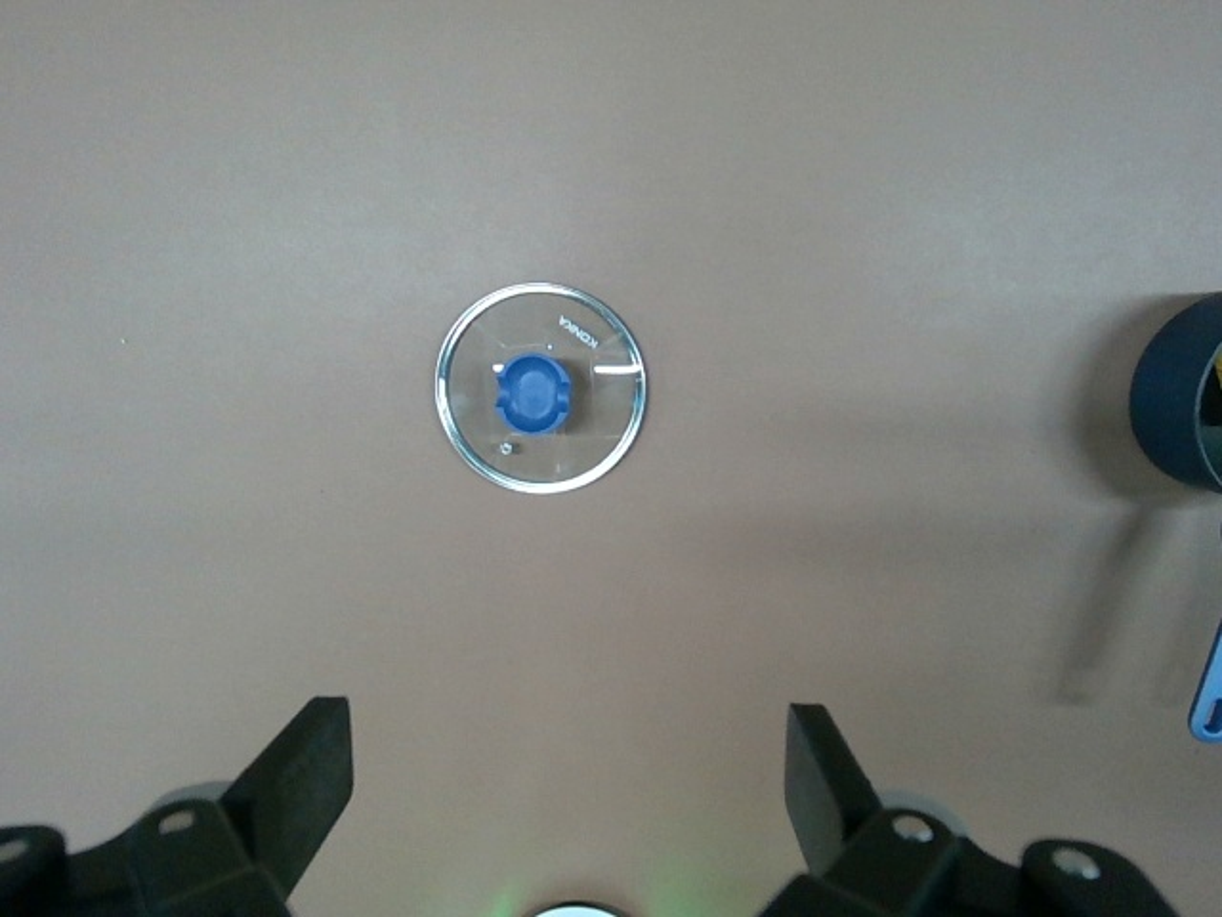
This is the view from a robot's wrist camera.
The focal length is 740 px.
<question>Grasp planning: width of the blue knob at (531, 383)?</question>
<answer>5.4 cm</answer>
